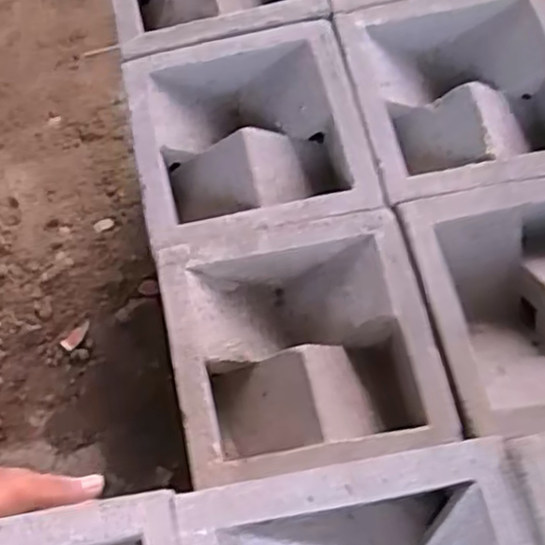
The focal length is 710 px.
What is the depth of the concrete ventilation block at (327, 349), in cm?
58.8
